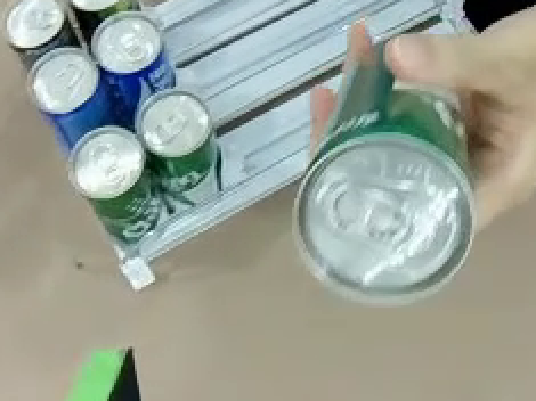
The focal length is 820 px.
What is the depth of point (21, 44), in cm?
59.2
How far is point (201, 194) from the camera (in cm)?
63.3
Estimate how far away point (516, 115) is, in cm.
35.8
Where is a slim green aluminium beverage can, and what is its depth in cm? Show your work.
Location: (106, 169)
Endpoints: (92, 203), (144, 163)
Span in the image = sqrt((144 - 92)^2 + (203 - 163)^2) = 66 px
True span: about 4.5 cm
Depth = focal length * true span / span in the image = 820 * 4.5 / 66 = 55.9 cm
